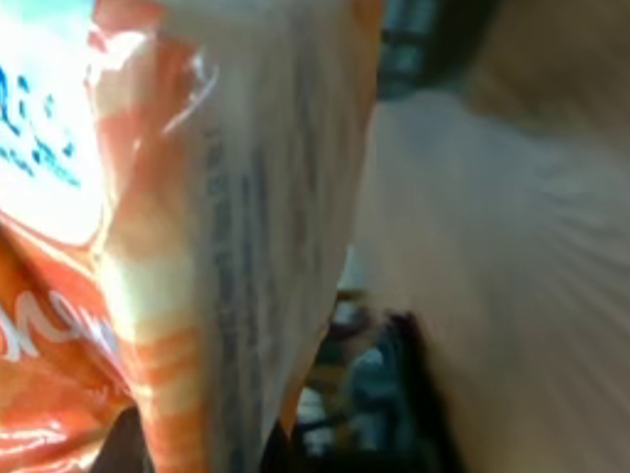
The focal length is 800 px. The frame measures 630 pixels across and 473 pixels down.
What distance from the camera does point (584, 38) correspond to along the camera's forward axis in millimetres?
453

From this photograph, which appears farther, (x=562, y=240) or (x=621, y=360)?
(x=562, y=240)

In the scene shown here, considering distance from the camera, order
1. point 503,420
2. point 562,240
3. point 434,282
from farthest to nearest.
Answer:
point 434,282
point 503,420
point 562,240

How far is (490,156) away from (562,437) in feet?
0.615

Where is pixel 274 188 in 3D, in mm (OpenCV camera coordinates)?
(-4, -4, 72)

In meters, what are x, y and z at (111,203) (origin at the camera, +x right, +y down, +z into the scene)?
(-0.017, -0.003, 0.066)

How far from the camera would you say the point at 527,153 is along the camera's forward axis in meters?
0.499

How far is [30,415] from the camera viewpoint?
0.340 ft

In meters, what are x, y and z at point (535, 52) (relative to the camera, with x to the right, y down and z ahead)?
(0.133, -0.113, 0.500)

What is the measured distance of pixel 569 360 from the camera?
44.1cm

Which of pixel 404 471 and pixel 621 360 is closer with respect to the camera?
pixel 621 360

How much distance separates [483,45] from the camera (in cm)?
56.7

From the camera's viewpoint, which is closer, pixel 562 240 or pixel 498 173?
pixel 562 240

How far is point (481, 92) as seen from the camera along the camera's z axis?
565 mm

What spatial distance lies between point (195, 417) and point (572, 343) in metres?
0.394

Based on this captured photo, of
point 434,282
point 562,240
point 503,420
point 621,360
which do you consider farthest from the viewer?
point 434,282

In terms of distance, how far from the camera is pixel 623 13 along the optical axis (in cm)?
42.1

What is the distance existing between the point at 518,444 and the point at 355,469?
11.0 centimetres

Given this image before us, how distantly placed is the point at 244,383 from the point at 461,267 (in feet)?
1.651

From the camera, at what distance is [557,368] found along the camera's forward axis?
0.450m

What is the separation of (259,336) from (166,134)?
2.4cm

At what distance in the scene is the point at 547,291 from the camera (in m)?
0.466

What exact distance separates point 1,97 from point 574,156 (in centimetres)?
41.8
